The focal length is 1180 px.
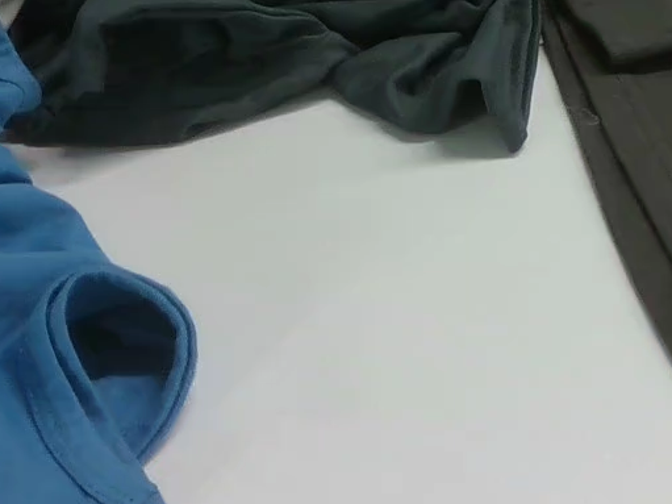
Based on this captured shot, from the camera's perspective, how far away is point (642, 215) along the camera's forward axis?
1.391ft

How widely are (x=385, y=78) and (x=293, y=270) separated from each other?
4.40 inches

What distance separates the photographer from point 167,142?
1.725 ft

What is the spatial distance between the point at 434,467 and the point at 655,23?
266 mm

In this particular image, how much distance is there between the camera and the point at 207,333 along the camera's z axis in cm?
41.6

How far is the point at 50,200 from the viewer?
0.437 meters

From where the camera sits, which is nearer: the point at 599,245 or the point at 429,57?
the point at 599,245

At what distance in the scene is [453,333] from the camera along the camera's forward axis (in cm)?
39.4

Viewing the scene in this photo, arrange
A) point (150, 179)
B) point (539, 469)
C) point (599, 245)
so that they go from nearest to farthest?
point (539, 469)
point (599, 245)
point (150, 179)

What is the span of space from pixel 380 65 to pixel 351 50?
0.019 metres

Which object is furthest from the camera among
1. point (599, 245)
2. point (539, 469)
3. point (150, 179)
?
point (150, 179)

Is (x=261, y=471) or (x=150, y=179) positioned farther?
(x=150, y=179)

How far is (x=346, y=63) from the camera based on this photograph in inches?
20.53

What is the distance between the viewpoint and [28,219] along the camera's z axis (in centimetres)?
43.0

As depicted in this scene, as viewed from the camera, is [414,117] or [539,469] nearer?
[539,469]

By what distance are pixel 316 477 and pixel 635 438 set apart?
9.4cm

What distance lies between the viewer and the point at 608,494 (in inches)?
13.07

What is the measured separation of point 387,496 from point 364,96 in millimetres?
217

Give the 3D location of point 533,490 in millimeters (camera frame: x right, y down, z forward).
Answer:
(56, 67, 338)

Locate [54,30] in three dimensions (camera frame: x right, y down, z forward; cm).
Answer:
(-13.1, -10.3, 55.8)

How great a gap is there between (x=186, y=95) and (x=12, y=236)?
12.6 centimetres

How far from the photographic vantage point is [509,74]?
49.0 cm

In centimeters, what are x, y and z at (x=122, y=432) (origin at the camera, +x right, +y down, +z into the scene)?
(-6.4, 5.4, 36.7)
